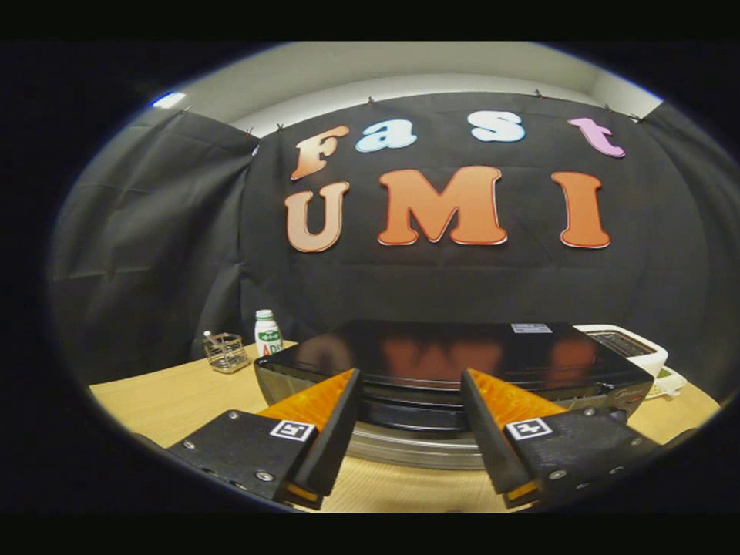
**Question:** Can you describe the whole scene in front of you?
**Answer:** A light wooden table holds a shiny black box-like appliance, with a small wire holder and a white bottle with a green cap to its left and a white toaster-like object to its right. Behind the table hangs a black curtain with large letters spelling 'Fast UMI'. My two gripper fingers, with orange inner surfaces and black-and-white markers, reach in from the bottom.

**Question:** Could you work out the distance between the white bottle near column 267, row 333 and point column 597, row 236? Round it.
**Answer:** About 1.00 m

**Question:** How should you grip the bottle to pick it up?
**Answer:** Gently around its body, keeping it upright.

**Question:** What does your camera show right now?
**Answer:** A fisheye view shows my two gripper fingers in front of a glossy black appliance on a wooden table, with colourful letters on a dark curtain behind it.

**Question:** depth of point column 259, row 253
Round it.
**Answer:** About 1.16 m

